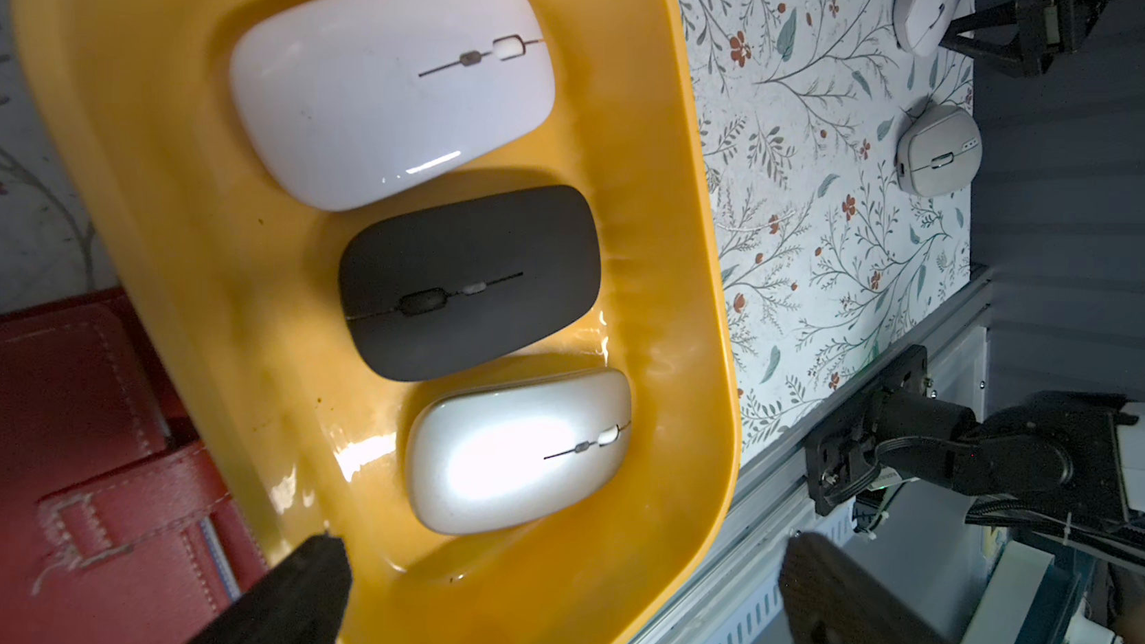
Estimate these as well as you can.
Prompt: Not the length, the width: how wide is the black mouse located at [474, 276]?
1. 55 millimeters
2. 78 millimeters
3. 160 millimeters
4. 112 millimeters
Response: 1

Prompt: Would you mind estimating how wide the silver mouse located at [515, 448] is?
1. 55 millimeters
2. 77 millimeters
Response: 1

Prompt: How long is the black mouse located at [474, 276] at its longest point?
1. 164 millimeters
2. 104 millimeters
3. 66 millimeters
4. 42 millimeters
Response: 2

